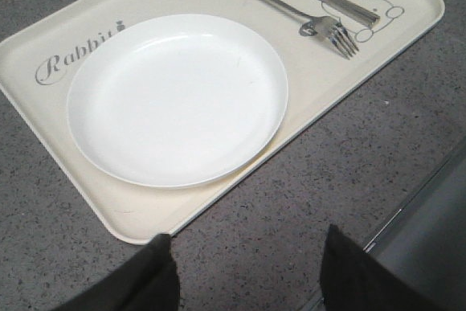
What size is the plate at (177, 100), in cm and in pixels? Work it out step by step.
Real size: about 18.4 cm
Edges: (67, 101), (287, 101)
Size in the image = 287 - 67 = 220 px
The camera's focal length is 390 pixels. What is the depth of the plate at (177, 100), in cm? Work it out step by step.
Depth = focal length * real size / size in the image = 390 * 18.4 / 220 = 32.6 cm
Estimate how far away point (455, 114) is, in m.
0.334
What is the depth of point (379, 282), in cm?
8.9
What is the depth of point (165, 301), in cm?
10.3
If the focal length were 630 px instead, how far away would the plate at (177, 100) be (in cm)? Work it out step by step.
Depth = focal length * real size / size in the image = 630 * 18.4 / 220 = 52.7 cm
